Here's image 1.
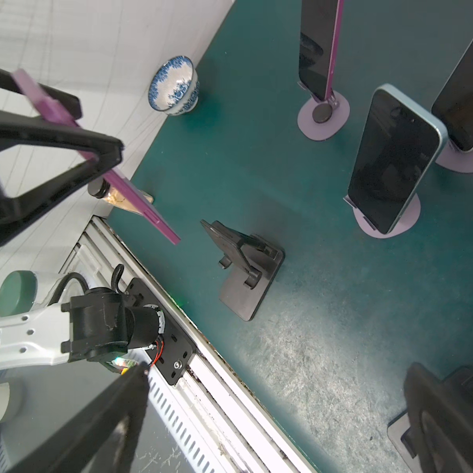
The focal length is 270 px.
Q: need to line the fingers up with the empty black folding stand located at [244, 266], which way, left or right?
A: left
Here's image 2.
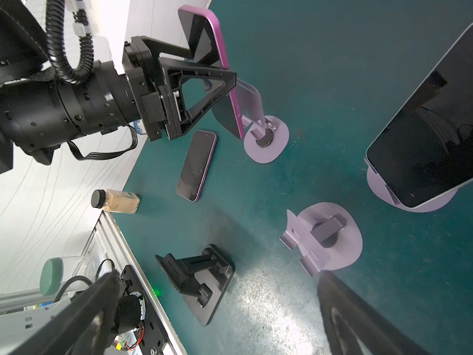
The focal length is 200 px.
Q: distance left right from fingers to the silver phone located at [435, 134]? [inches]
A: right by 6.8 in
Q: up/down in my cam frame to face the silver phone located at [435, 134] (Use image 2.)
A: up
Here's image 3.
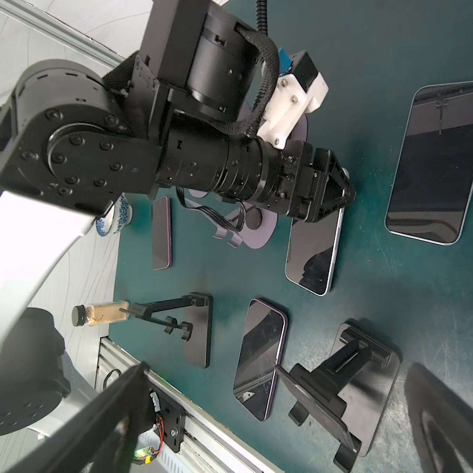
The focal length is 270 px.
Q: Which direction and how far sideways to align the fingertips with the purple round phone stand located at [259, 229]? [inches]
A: left by 0.9 in
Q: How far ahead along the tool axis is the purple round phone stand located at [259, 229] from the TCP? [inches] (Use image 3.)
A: 12.2 in
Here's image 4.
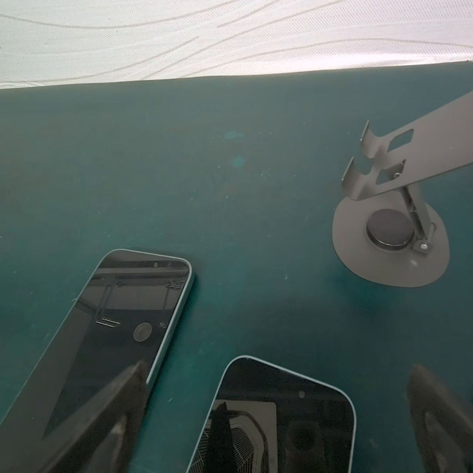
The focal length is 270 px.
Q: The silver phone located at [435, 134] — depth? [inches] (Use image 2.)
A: 6.3 in
